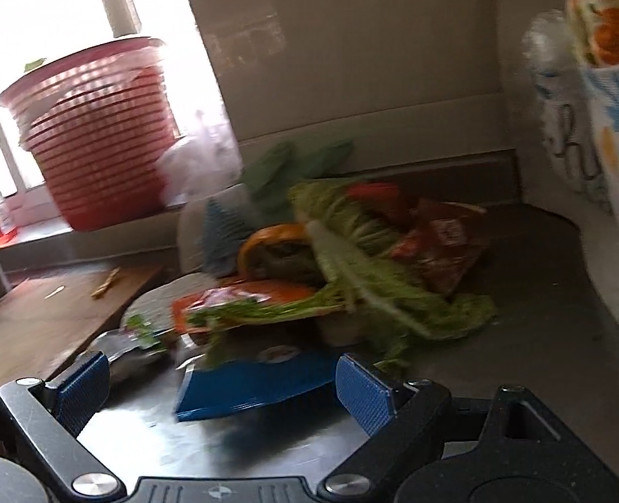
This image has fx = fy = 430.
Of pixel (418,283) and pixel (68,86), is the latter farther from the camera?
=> yes
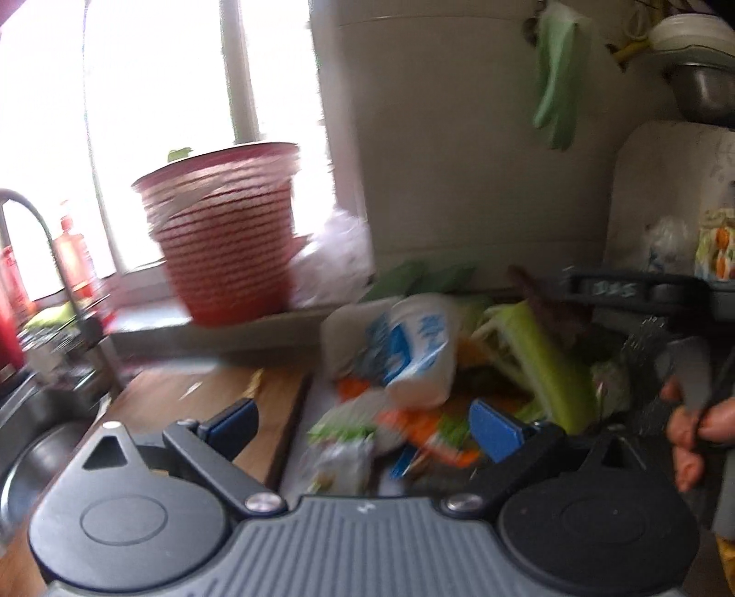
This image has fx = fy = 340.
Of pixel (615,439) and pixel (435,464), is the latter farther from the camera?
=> yes
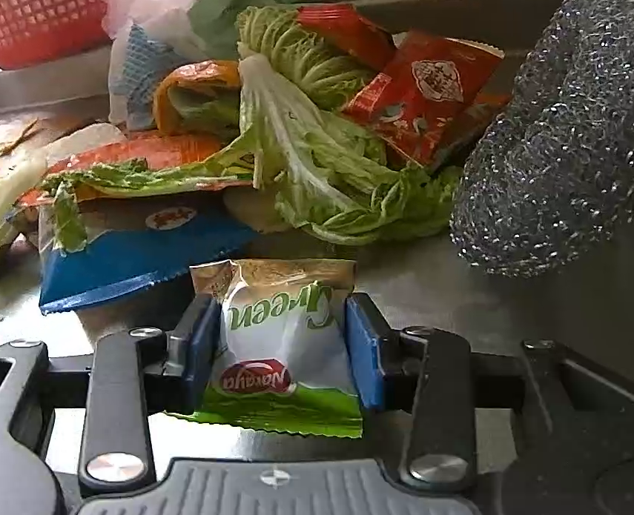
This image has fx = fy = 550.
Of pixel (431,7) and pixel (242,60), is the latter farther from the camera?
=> no
